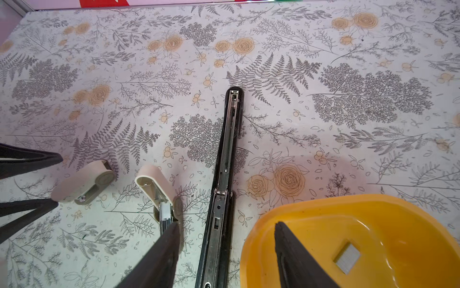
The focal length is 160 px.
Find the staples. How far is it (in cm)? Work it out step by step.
Pixel: (347, 259)
Opposite edges: (340, 268), (356, 248)
Size in the image = sqrt((356 - 340)^2 + (268 - 248)^2) = 26 px
Actual size ≈ 2.6 cm
Distance = focal length * actual size / size in the image = 160 * 2.6 / 26 = 16.0 cm
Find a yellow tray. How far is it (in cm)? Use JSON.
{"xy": [323, 203], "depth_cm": 13.9}
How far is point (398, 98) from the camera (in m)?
0.228
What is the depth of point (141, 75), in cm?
31.2
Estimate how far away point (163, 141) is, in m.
0.257
